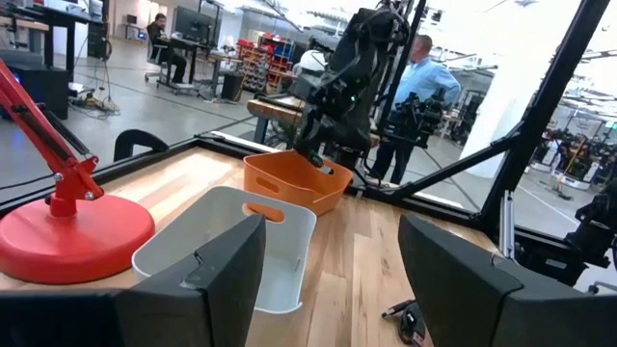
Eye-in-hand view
the orange bin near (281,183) from gripper fingertips = 0.379 m.
